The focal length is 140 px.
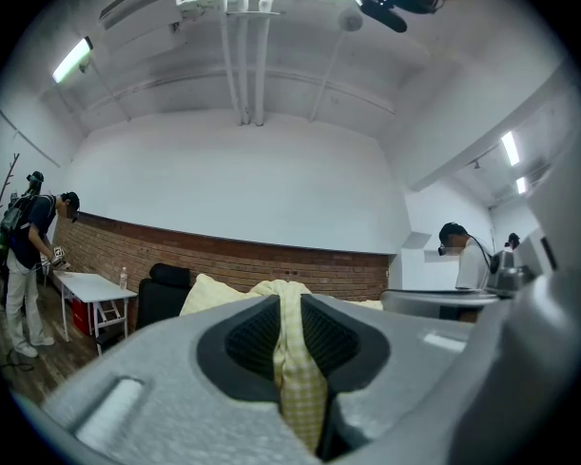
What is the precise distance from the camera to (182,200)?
3.663ft

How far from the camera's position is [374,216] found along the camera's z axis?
1383 mm

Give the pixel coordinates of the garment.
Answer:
[298, 366]

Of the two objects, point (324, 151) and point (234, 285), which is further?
point (324, 151)

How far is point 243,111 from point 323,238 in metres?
1.600

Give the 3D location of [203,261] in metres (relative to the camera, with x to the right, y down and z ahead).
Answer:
(-0.768, 0.266, 1.157)

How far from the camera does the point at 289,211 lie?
1248mm

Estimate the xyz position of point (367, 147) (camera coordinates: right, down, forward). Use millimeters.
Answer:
(1047, -1146, 1630)

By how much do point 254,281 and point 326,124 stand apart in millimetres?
2092

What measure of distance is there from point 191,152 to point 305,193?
1.293 metres

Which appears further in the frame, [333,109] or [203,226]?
[333,109]

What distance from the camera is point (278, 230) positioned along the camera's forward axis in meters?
1.196

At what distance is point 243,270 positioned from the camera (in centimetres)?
119.9

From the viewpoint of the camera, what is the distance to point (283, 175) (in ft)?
4.326

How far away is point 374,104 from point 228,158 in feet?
6.076

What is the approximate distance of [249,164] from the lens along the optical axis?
129.2 cm

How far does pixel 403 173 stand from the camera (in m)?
1.363

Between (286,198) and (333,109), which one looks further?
(333,109)
